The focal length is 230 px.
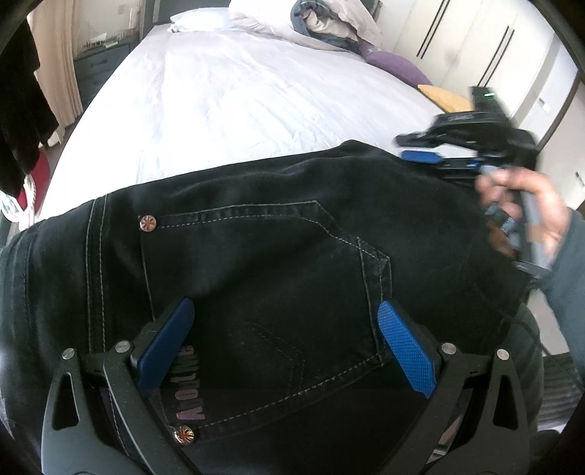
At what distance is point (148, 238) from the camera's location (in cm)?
12.9

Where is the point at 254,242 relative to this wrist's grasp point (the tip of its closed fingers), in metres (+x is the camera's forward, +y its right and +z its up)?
(0.009, -0.020, 0.031)

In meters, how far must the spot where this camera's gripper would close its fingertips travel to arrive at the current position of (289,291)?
0.003

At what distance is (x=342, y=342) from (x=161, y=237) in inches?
5.21

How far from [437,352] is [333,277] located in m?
0.084

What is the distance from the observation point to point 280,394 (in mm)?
97

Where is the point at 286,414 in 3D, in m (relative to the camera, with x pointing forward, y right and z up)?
(0.090, 0.000, -0.093)

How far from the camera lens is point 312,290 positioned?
13.3 centimetres

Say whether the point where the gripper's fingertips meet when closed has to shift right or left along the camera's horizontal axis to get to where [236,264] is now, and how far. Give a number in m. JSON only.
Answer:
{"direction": "left", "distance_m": 0.030}

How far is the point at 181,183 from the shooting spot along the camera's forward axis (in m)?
0.159

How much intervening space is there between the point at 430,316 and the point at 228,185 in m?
0.175

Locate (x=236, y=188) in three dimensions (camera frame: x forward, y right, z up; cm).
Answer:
(15.8, -3.7, 3.5)

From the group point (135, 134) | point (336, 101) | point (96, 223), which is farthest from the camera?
point (336, 101)

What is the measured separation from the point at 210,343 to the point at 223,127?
0.860 ft

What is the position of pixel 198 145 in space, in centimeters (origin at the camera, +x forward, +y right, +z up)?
(23.6, -10.5, 10.9)

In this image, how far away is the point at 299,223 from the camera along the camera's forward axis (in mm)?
152

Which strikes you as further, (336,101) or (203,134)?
(336,101)

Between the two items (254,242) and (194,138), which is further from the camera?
(194,138)

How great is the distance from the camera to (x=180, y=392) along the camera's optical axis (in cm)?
8.7

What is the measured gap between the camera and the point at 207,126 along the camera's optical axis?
0.261m

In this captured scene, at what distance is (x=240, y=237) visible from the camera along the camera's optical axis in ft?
0.459

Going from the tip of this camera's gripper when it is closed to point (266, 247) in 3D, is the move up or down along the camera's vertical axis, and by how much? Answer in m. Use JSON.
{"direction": "up", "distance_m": 0.028}

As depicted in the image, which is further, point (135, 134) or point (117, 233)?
point (135, 134)

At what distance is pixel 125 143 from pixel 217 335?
0.883 ft

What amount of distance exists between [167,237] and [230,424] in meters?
0.119

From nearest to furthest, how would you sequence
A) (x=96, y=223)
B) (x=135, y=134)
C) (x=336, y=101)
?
(x=96, y=223) → (x=135, y=134) → (x=336, y=101)

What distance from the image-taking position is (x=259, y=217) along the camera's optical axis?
0.150 m
